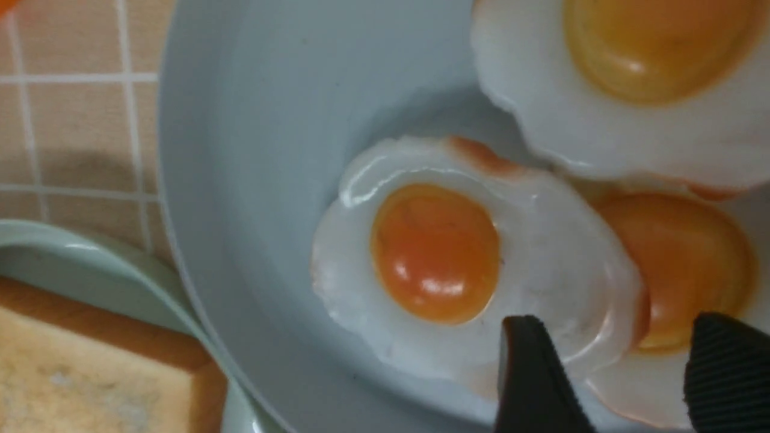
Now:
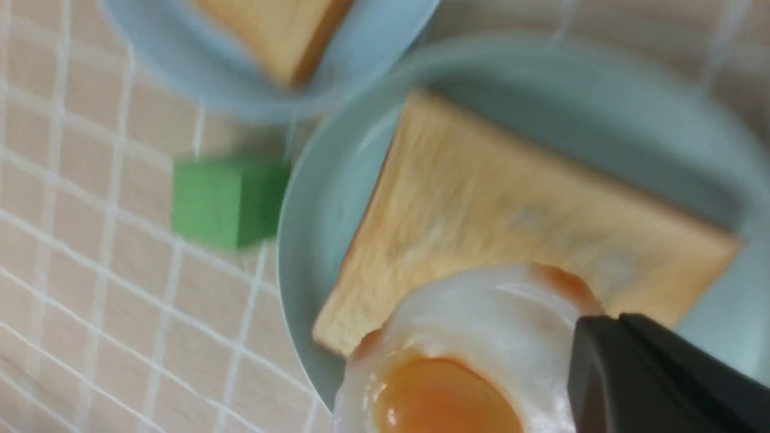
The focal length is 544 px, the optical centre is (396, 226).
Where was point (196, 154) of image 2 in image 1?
out of view
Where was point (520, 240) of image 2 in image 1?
[52, 392]
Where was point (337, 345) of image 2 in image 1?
out of view
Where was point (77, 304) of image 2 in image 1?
out of view
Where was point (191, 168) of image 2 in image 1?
out of view
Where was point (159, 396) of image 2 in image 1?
out of view
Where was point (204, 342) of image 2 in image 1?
out of view
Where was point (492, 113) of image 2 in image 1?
[22, 272]
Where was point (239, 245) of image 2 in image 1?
out of view
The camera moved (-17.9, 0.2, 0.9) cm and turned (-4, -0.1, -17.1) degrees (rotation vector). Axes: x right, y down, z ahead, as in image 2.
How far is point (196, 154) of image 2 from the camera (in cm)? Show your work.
Same point in image 1: out of view, so can't triangulate
Estimated depth ~ 27.4 cm
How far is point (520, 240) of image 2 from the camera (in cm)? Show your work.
Same point in image 1: (52, 392)
Lens distortion: small
Corrected for the turn = (52, 392) rotated by (4, 0.1, 17.1) degrees = (30, 246)
Parallax in x = 30 - 520 = -490 px
Pixels from centre = 30 - 396 = -366 px
Depth = (focal length * move right - pixels from centre * move ahead) / parallax = (544 * (-17.9) - (-366) * 0.9) / (-490) = (-9737.6 - (-329.4)) / (-490) = -9408.2 / (-490) = 19.2 cm
